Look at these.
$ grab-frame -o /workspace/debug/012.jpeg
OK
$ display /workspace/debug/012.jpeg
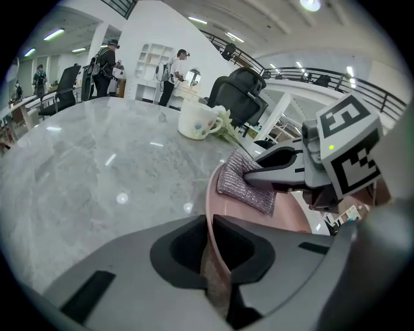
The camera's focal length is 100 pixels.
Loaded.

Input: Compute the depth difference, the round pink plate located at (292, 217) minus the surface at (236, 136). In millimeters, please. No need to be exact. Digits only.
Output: -183
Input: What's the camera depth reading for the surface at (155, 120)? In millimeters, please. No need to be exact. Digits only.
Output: 260
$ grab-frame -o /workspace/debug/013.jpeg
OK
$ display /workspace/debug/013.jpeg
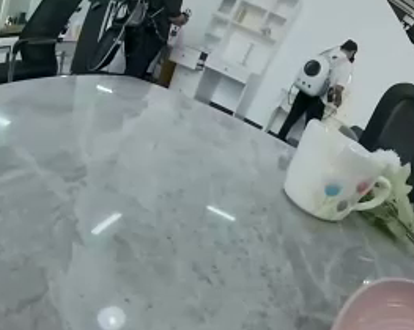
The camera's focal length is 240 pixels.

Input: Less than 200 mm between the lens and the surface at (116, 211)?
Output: Yes.
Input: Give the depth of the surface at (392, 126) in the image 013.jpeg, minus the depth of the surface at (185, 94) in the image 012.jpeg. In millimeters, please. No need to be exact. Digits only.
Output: -2038
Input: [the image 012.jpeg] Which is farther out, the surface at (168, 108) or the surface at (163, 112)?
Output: surface at (168, 108)
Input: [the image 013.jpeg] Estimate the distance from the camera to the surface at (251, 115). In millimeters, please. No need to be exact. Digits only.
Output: 3584
